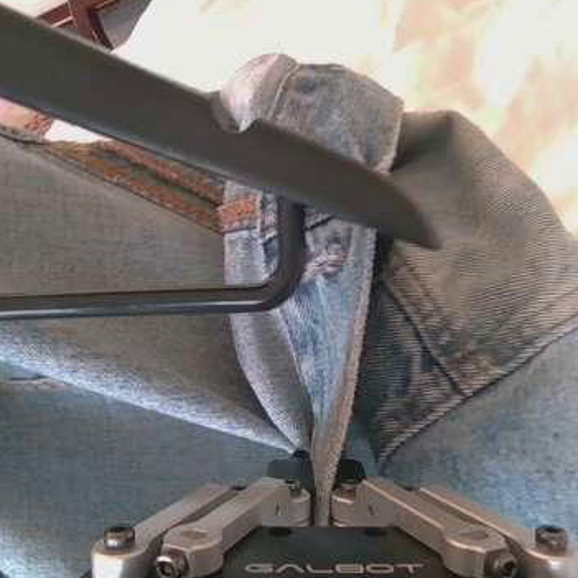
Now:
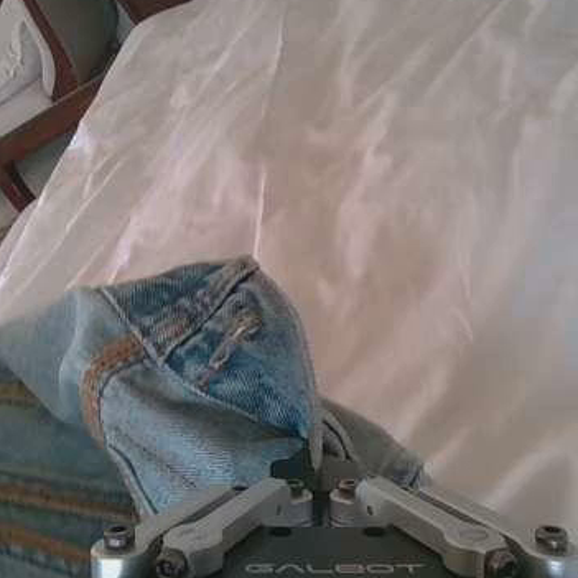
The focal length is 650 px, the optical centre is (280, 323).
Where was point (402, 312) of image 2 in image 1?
[553, 139]
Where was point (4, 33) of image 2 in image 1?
out of view
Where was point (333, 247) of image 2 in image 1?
[474, 77]
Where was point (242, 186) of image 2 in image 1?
[371, 18]
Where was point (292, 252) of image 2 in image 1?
[426, 81]
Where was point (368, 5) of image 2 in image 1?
out of view
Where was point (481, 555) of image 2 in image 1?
on the gripper
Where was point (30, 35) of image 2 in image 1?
out of view
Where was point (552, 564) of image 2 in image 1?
on the gripper
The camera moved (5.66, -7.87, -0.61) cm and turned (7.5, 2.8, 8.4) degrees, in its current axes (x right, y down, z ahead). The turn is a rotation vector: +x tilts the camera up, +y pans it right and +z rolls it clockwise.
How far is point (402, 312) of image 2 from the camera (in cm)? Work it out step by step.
Same point in image 1: (553, 139)
Lens distortion: small
Without the rotation = (553, 139) rotated by (-7.5, -2.8, -8.4) degrees = (487, 197)
Shift in y = 197 - 312 = -115 px
Pixels from centre = 197 - 323 = -126 px
Depth = (focal length * move down - pixels from centre * move ahead) / shift = (650 * (-7.87) - (-126) * (-0.61)) / (-115) = (-5115.5 - 76.86) / (-115) = -5192.36 / (-115) = 45.2 cm
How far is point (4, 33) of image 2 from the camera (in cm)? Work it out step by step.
Same point in image 1: out of view, so can't triangulate
Depth: about 322.3 cm
